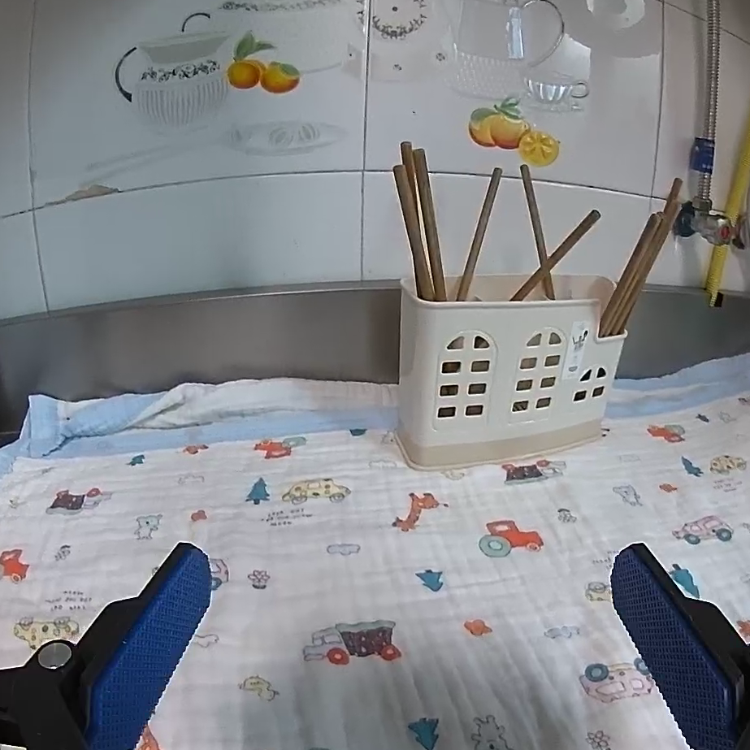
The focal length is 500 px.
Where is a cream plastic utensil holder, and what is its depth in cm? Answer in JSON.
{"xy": [501, 381], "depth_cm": 37.9}
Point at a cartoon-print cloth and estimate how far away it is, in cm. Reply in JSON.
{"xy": [411, 714], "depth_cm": 21.9}
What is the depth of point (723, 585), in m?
0.29
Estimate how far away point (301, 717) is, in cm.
21.3
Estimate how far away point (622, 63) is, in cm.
41.2
